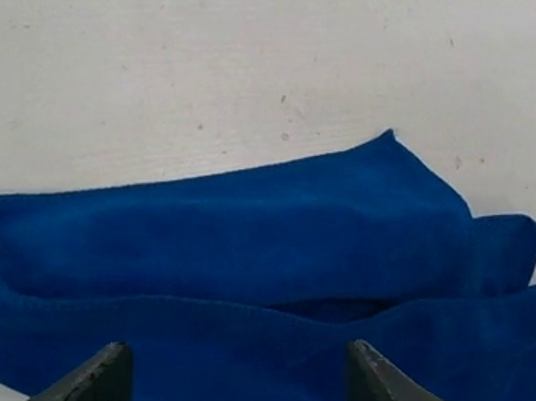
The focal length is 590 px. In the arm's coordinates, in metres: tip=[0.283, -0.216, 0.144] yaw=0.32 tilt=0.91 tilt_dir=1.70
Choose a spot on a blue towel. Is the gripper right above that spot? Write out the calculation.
Blue towel: at (236, 279)
Spot straight below the gripper: (189, 320)
Gap right in the picture ≈ 0.021 m
Gap up in the picture ≈ 0.018 m
Picture right, in the arm's axes = (cos(yaw), sin(yaw)) = (cos(0.32), sin(0.32)) = (0.949, 0.315)
Picture up, in the arm's axes = (-sin(yaw), cos(yaw)) = (-0.315, 0.949)
Move = gap right × picture right + gap up × picture up = 0.021 × (0.949, 0.315) + 0.018 × (-0.315, 0.949) = (0.014, 0.024) m
Target = tip + move = (0.283, -0.216) + (0.014, 0.024) = (0.297, -0.192) m
Length of the move = √(0.014² + 0.024²) = 0.028 m
Lined up (within 0.02 m)? 0.028 ≥ 0.02, so no
